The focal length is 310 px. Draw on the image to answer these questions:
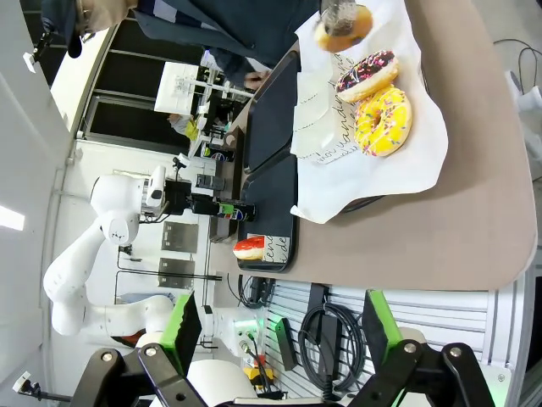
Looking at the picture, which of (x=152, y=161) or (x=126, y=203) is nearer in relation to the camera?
(x=126, y=203)

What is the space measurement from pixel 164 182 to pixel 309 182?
1.186 ft

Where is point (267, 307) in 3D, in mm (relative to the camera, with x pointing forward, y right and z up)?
(1006, -15, -331)

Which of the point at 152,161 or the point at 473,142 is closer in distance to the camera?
the point at 473,142

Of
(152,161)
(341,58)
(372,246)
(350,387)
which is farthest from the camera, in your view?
(152,161)

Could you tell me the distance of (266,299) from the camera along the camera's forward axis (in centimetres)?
101.6

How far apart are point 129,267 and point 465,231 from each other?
3513mm

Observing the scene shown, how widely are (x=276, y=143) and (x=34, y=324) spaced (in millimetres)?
3292

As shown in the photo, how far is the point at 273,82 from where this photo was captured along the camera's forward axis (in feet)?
2.638

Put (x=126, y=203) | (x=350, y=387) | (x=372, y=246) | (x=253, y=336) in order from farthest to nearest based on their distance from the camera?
(x=253, y=336)
(x=126, y=203)
(x=350, y=387)
(x=372, y=246)

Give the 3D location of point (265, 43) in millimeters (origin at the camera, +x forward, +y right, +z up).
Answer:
(778, -17, 466)

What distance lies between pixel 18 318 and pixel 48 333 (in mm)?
640

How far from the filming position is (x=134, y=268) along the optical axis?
3228 mm

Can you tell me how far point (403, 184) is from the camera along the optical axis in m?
0.313

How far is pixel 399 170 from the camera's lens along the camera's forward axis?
0.326 meters

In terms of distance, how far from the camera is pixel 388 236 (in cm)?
36.8

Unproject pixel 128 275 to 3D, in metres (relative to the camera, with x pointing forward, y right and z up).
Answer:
(3.191, -1.636, -0.748)

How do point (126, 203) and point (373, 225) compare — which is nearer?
point (373, 225)

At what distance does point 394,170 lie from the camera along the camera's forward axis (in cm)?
33.5

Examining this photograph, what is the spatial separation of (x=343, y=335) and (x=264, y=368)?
42.5cm

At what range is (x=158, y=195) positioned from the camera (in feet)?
2.202

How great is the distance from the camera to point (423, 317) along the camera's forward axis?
415 mm

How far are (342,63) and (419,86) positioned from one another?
0.651 feet
